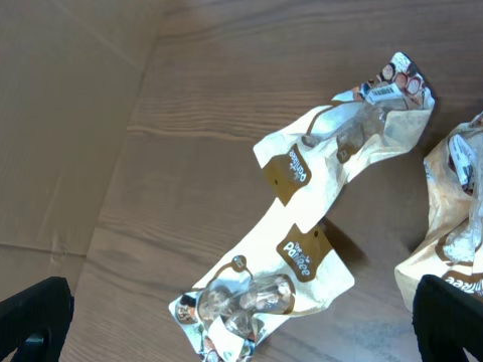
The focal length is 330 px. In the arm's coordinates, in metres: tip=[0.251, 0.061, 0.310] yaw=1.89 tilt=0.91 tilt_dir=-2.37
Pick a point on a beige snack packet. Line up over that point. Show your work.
Beige snack packet: pixel (362, 130)
Spot straight below the gripper: (365, 296)
Gap right in the picture ≈ 0.024 m
Gap up in the picture ≈ 0.186 m
Picture right, in the arm's axes = (cos(yaw), sin(yaw)) = (cos(1.89), sin(1.89)) = (-0.314, 0.949)
Picture up, in the arm's axes = (-sin(yaw), cos(yaw)) = (-0.949, -0.314)
Move = gap right * picture right + gap up * picture up = 0.024 * (-0.314, 0.949) + 0.186 * (-0.949, -0.314) = (-0.184, -0.036) m
Goal = tip + move = (0.251, 0.061) + (-0.184, -0.036) = (0.067, 0.025) m
Length of the move = sqrt((-0.184)^2 + (-0.036)^2) = 0.187 m
Lined up to begin with (within 0.02 m)? 0.187 >= 0.02, so no
